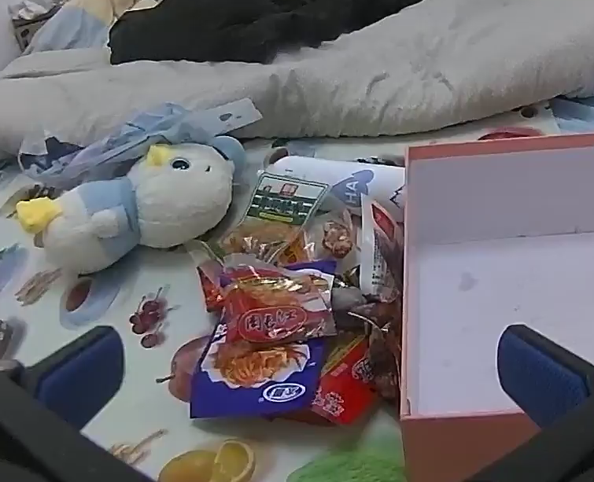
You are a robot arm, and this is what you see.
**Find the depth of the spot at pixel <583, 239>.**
~547 millimeters

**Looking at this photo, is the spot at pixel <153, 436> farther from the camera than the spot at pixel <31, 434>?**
yep

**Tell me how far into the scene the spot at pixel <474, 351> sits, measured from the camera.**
~474 millimeters

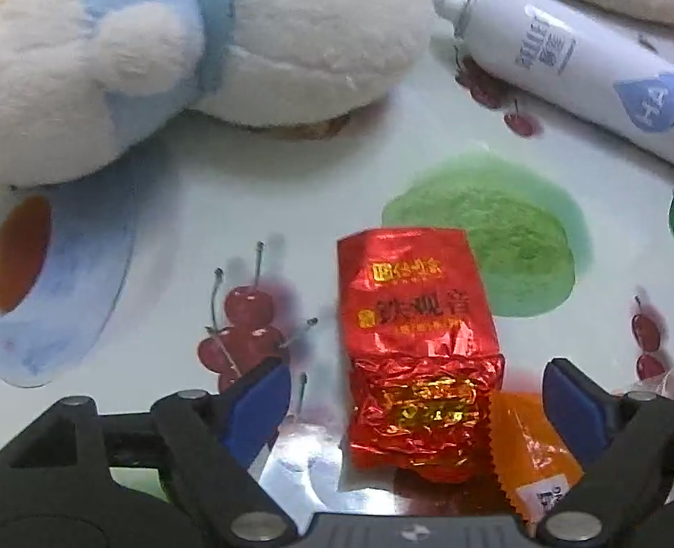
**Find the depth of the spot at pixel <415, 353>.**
~176 millimeters

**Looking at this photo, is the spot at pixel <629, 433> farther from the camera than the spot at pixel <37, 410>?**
nope

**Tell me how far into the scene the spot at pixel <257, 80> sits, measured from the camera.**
~187 millimeters

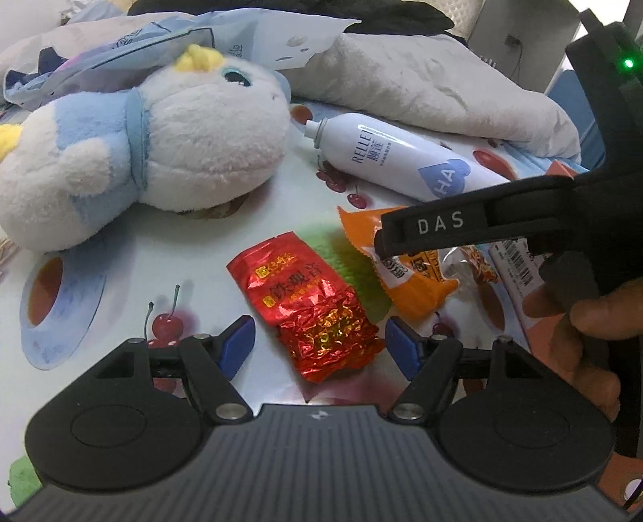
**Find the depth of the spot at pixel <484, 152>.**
~418 millimeters

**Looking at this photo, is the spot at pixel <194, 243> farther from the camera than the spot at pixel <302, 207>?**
nope

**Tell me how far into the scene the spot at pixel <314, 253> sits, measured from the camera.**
~198 millimeters

